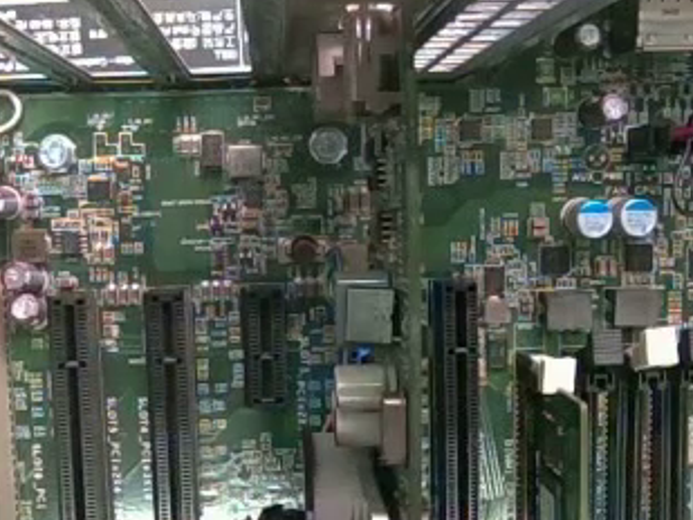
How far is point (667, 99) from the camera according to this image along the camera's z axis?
0.195m

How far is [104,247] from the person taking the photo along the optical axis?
188 mm

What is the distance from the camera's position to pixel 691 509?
0.204 meters

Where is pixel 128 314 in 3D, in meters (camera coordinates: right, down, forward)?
(-0.047, 0.012, 0.190)

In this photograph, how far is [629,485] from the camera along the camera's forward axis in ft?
0.657

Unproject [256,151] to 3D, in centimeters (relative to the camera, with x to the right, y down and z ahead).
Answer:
(-1.9, -2.3, 18.8)

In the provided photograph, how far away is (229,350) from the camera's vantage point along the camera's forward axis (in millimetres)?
193

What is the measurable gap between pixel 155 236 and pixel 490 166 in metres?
0.074

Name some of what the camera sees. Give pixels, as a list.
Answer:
- gpu [348, 453]

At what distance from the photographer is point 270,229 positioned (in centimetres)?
19.1

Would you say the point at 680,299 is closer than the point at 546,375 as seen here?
No

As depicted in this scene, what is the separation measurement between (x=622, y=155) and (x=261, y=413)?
97 millimetres

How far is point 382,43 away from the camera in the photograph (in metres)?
0.119

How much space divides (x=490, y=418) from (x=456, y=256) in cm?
3.7

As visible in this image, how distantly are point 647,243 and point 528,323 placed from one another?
0.032 metres

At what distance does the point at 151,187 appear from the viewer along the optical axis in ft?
0.618
